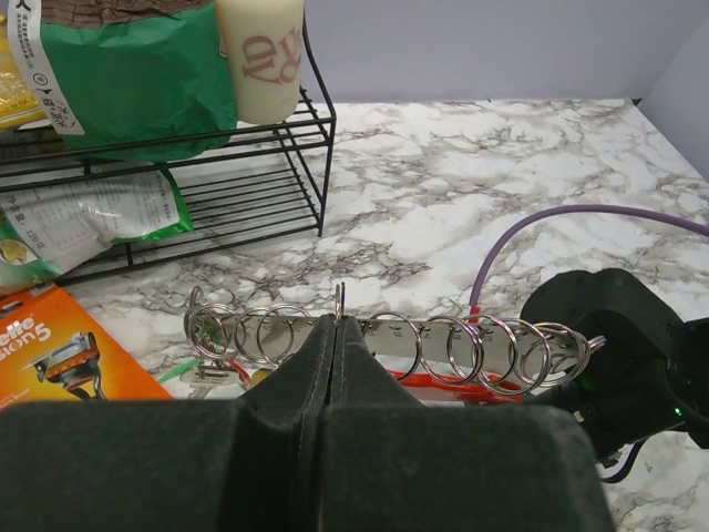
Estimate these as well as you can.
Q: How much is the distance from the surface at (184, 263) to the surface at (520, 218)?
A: About 0.442 m.
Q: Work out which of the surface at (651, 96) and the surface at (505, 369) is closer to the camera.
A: The surface at (505, 369).
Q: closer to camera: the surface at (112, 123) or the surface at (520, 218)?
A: The surface at (112, 123).
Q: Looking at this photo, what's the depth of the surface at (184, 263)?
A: About 0.481 m.
